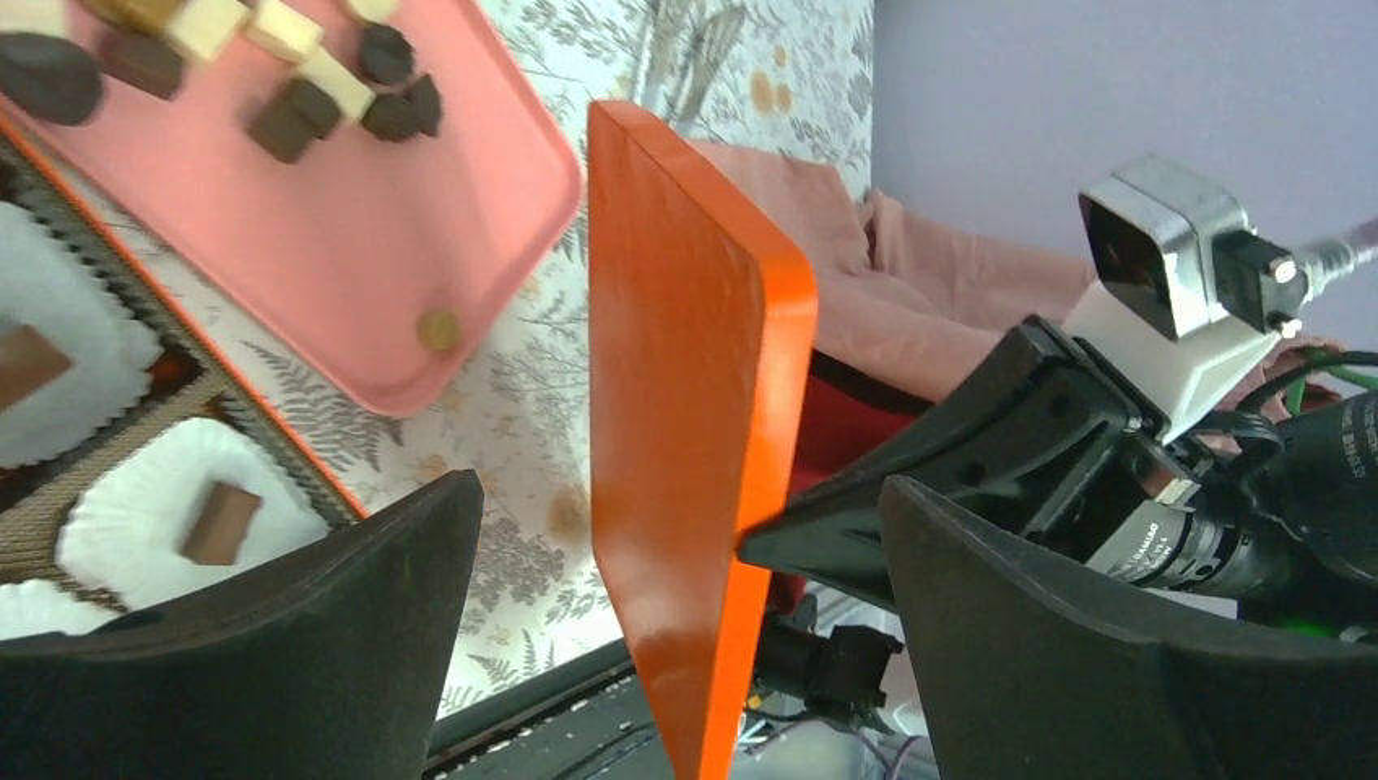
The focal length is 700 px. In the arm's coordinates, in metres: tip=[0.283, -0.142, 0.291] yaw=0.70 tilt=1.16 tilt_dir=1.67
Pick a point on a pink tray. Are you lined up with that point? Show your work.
Pink tray: at (371, 234)
Where the gripper would land, going straight down: (222, 431)
Offset right in the image ≈ 0.074 m
Offset up in the image ≈ 0.102 m
Image right, in the arm's axes = (cos(yaw), sin(yaw)) = (cos(0.70), sin(0.70)) = (0.765, 0.644)
Image up, in the arm's axes = (-sin(yaw), cos(yaw)) = (-0.644, 0.765)
Move = offset right · image right + offset up · image up = 0.074 · (0.765, 0.644) + 0.102 · (-0.644, 0.765) = (-0.009, 0.126) m
New position = tip + move = (0.283, -0.142) + (-0.009, 0.126) = (0.274, -0.016) m
Length of the move = √((-0.009)² + 0.126²) = 0.126 m
Lined up (within 0.02 m)? 0.126 ≥ 0.02, so no
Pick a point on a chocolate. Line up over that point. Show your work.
Chocolate: at (140, 60)
Where the gripper would land, going straight down: (222, 431)
Offset right in the image ≈ -0.031 m
Offset up in the image ≈ 0.153 m
Image right, in the arm's axes = (cos(yaw), sin(yaw)) = (cos(0.70), sin(0.70)) = (0.765, 0.644)
Image up, in the arm's axes = (-sin(yaw), cos(yaw)) = (-0.644, 0.765)
Move = offset right · image right + offset up · image up = -0.031 · (0.765, 0.644) + 0.153 · (-0.644, 0.765) = (-0.122, 0.097) m
New position = tip + move = (0.283, -0.142) + (-0.122, 0.097) = (0.161, -0.045) m
Length of the move = √((-0.122)² + 0.097²) = 0.156 m
Lined up to begin with (within 0.02 m)? 0.156 ≥ 0.02, so no
